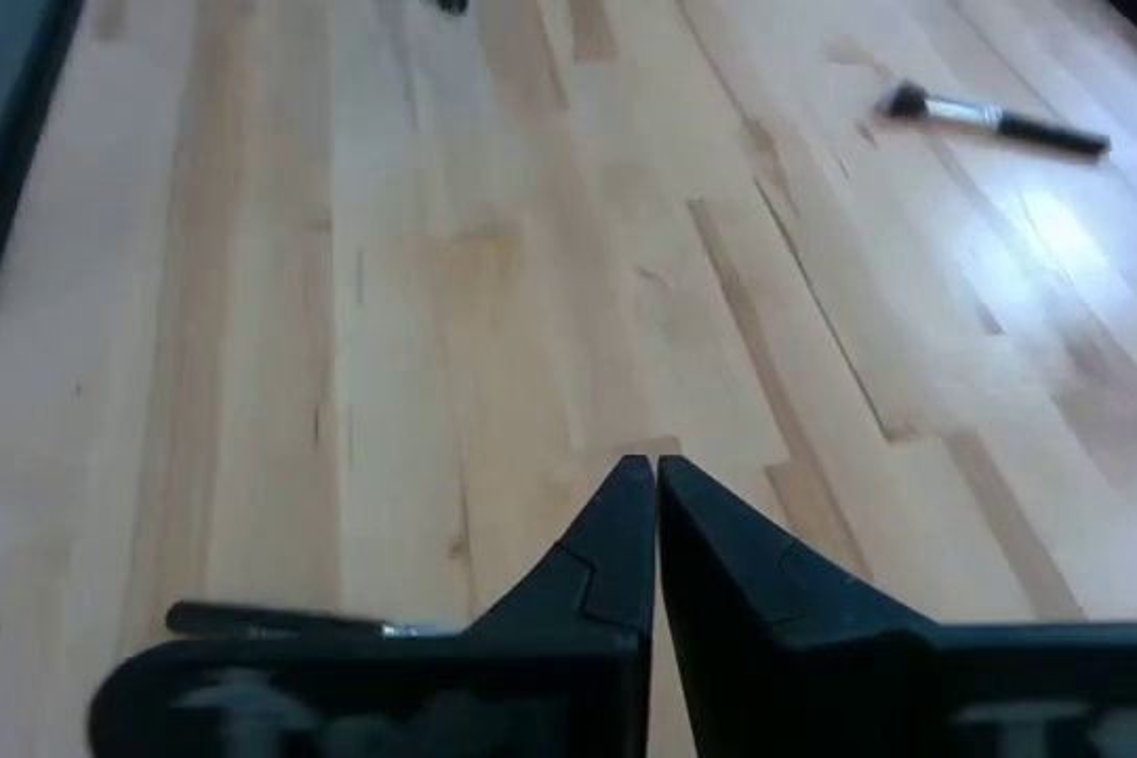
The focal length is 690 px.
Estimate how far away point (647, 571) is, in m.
0.069
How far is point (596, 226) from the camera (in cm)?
34.5
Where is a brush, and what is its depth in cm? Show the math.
Pixel: (906, 104)
Opposite edges: (884, 96), (1107, 140)
Apparent size = √((1107 − 884)² + (140 − 96)²) = 227 px
Physical size ≈ 13.6 cm
Distance from the camera = focal length × physical size / apparent size = 690 × 13.6 / 227 = 41.3 cm
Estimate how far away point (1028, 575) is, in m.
0.262
